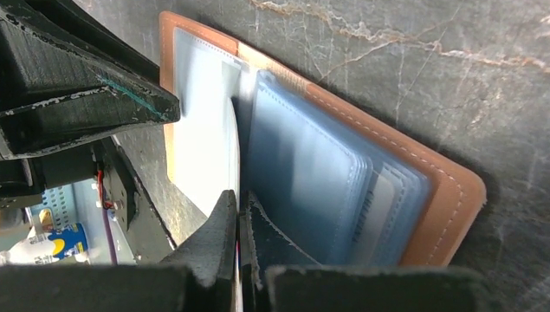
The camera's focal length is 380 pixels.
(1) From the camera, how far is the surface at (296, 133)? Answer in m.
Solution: around 0.121 metres
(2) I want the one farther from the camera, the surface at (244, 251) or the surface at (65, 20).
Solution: the surface at (65, 20)
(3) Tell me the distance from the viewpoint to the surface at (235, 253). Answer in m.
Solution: around 0.087 metres
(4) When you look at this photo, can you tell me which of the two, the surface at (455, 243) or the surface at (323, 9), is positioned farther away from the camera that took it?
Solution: the surface at (323, 9)
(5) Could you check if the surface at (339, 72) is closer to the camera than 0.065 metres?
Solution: nope
